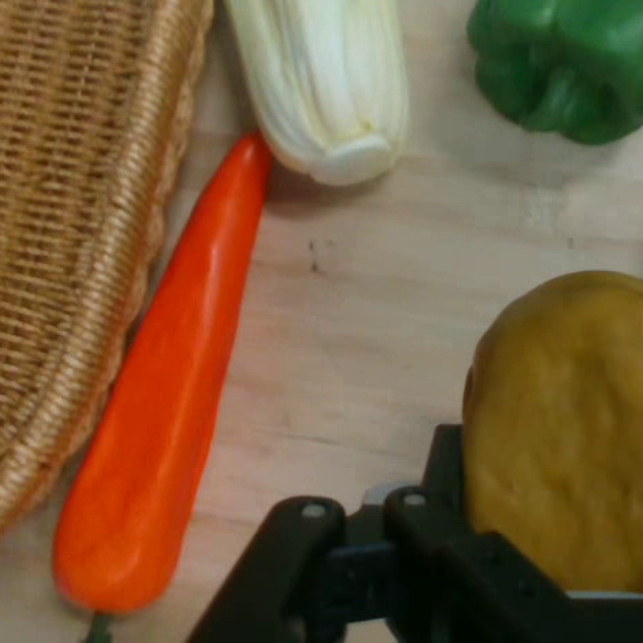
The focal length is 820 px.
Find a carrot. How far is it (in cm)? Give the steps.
Position in the image: (125, 513)
Opposite edges: (98, 611), (224, 159)
Span in the image = sqrt((224 - 98)^2 + (611 - 159)^2) = 469 px
Physical span: about 16.1 cm
Distance from the camera = focal length * physical span / span in the image = 820 * 16.1 / 469 = 28.1 cm
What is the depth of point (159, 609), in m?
0.295
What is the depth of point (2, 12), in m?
0.333
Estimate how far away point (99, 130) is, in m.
0.322
